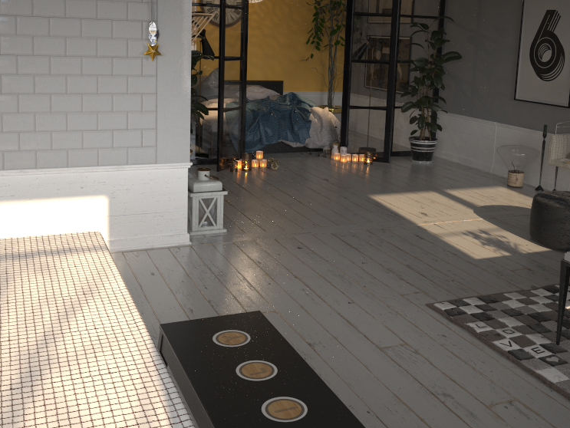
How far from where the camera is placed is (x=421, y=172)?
771cm

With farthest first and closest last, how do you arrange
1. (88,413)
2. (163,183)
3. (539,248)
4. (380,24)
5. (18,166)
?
(380,24) > (539,248) > (163,183) > (18,166) > (88,413)

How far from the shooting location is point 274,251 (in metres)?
4.83

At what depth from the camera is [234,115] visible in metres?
7.52

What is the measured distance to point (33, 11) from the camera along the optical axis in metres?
4.13

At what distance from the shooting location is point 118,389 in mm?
1445

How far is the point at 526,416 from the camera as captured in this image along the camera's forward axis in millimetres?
2867

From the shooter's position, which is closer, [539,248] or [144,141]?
[144,141]

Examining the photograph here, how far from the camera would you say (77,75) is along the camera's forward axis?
433 centimetres

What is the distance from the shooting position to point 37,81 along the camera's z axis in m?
4.24

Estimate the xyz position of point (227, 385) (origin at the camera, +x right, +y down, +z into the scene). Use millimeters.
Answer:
(-173, 515, 2127)

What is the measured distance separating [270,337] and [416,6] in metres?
6.76

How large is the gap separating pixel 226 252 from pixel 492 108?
4.37 m

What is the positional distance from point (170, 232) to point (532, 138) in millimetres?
4297

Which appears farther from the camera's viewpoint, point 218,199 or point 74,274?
point 218,199

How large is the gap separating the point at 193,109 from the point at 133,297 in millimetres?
3943

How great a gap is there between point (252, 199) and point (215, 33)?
225cm

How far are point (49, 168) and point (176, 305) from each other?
1.34m

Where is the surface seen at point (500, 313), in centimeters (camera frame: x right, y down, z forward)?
(120, 55, 381)

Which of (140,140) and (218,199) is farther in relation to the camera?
(218,199)

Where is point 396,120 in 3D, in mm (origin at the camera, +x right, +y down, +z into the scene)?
(1422, -1188, 8568)

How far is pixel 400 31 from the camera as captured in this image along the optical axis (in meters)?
8.26

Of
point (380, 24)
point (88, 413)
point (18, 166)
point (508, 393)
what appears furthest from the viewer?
point (380, 24)
